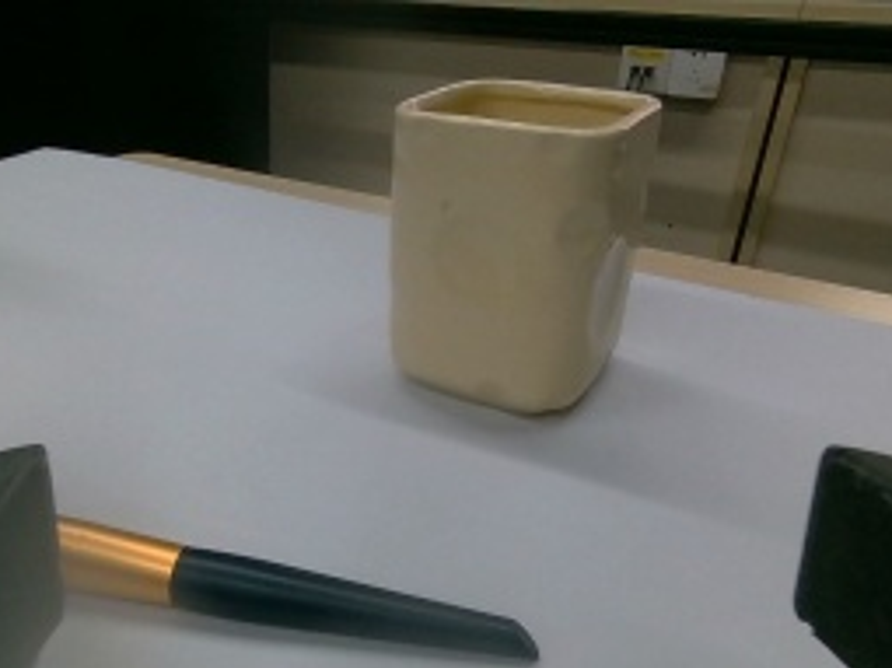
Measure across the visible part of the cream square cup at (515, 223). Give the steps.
True span ≈ 13.2 cm
Edge pixels: (495, 405), (531, 85)
Span in pixels = √((531 − 495)² + (405 − 85)²) = 322 px
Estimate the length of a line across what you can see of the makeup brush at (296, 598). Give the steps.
True span ≈ 1.6 cm
Edge pixels: (290, 629), (303, 571)
Span in pixels = √((303 − 290)² + (629 − 571)²) = 59 px
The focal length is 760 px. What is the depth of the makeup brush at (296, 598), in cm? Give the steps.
Depth = focal length × true span / span in pixels = 760 × 1.6 / 59 = 20.6 cm
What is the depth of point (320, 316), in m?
0.373
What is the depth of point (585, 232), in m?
0.250
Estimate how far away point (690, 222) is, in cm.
141.1
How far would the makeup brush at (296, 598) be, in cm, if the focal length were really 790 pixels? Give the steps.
Depth = focal length × true span / span in pixels = 790 × 1.6 / 59 = 21.4 cm
